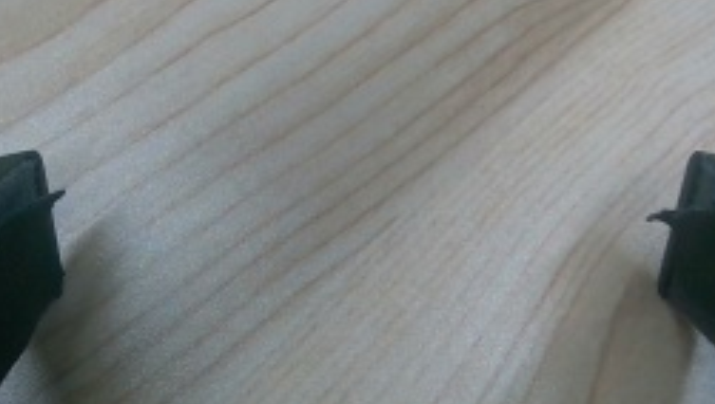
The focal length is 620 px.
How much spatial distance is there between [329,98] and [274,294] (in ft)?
0.118

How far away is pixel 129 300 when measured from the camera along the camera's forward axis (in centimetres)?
9.3

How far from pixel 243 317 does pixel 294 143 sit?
30 mm

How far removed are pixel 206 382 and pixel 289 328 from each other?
1.4 cm

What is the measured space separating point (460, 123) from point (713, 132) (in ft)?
0.148

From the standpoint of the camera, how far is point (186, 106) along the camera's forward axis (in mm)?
105

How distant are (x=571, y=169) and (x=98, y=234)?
7.9 centimetres

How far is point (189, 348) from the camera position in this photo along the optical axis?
0.091 meters

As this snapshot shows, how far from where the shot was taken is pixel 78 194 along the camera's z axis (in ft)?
0.321

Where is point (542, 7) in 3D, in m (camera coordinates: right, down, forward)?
(0.035, -0.037, 0.119)

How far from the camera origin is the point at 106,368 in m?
0.089

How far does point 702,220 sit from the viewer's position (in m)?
0.081

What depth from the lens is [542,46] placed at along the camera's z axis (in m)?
0.116

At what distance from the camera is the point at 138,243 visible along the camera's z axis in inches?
3.78

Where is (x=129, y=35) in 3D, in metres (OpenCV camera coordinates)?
(-0.042, -0.030, 0.109)

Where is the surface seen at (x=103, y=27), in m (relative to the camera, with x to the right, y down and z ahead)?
(-0.047, -0.032, 0.109)

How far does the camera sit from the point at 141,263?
0.312ft
